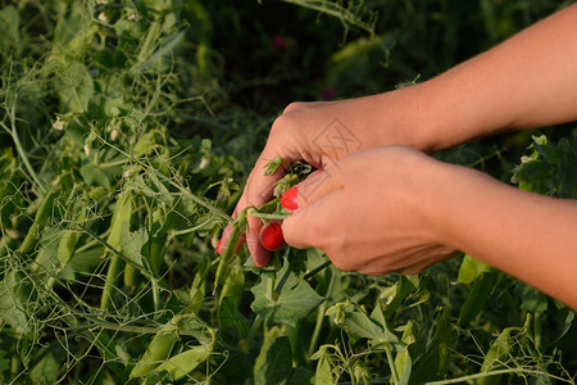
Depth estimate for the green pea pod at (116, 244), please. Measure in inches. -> approx. 26.7 inches
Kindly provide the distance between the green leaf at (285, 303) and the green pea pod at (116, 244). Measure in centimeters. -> approx. 12.5 centimeters
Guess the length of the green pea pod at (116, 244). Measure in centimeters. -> approx. 8.0 centimeters
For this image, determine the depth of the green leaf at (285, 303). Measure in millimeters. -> approx. 636 millimeters
